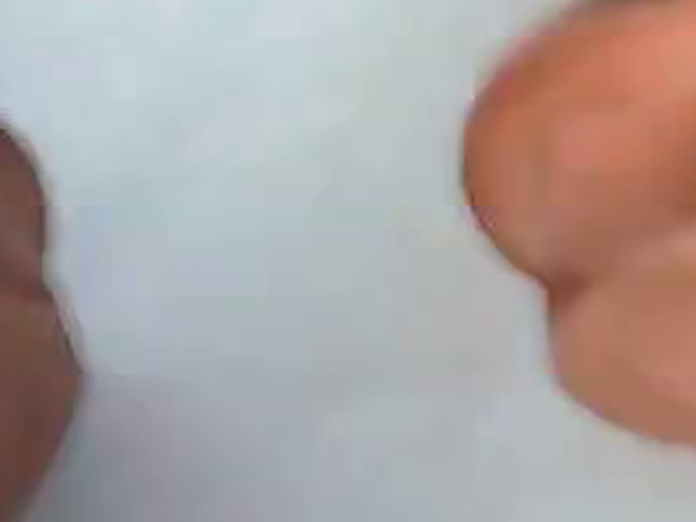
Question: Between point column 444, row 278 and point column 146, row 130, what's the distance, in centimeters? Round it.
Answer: 4 centimeters.

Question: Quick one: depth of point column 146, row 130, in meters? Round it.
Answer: 0.13 meters.

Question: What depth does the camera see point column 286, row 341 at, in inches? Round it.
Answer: 6 inches.

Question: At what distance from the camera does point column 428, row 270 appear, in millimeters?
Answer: 135 millimeters.

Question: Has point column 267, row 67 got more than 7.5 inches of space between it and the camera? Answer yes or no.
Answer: No.

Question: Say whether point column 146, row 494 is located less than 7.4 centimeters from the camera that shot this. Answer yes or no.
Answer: No.

